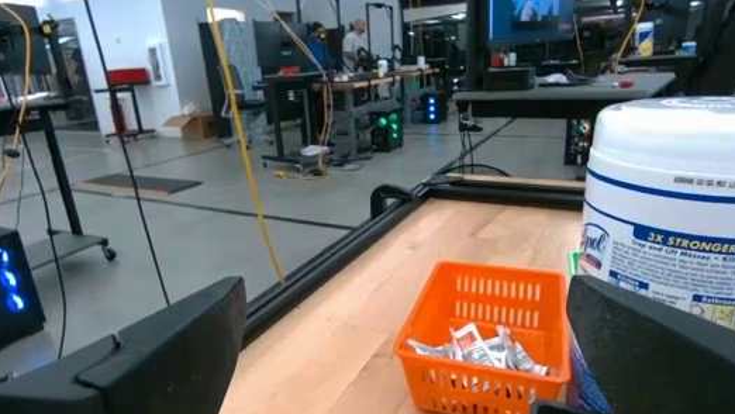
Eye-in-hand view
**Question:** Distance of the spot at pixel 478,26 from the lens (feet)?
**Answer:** 2.6

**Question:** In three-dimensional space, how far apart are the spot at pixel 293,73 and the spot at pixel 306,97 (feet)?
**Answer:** 0.9

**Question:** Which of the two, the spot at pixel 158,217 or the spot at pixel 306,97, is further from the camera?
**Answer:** spot at pixel 306,97

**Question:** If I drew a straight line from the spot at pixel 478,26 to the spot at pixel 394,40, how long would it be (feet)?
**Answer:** 14.1

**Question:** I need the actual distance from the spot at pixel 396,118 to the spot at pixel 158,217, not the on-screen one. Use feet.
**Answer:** 7.1

